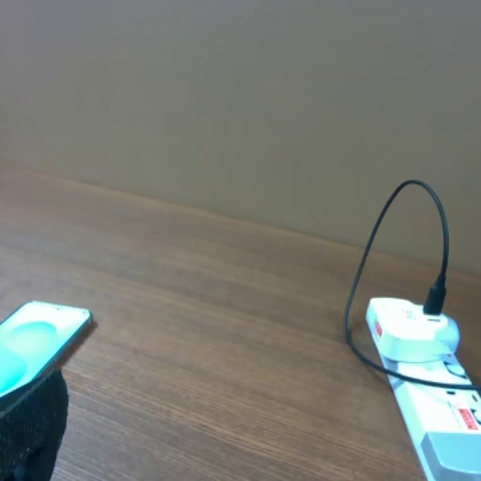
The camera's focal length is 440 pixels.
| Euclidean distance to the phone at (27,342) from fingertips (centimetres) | 34 |
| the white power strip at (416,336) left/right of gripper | right |
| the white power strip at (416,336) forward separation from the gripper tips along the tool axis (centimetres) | 22 |
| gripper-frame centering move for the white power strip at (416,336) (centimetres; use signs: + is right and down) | (11, 15) |
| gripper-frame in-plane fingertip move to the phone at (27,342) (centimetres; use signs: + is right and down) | (-21, 15) |
